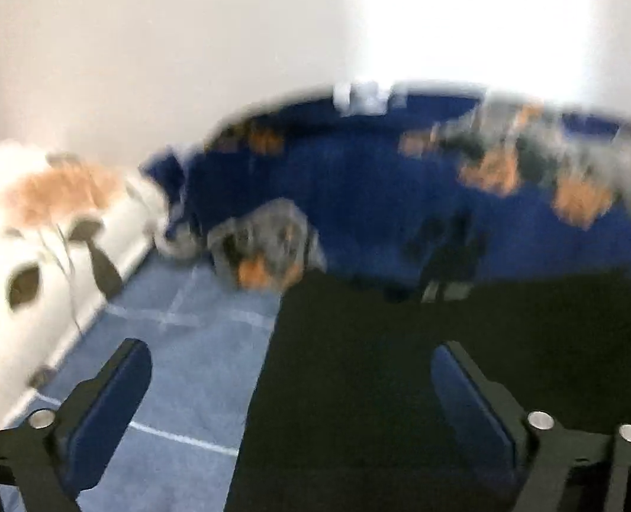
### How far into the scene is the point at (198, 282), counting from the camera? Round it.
15 inches

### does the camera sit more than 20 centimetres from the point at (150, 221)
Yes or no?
Yes

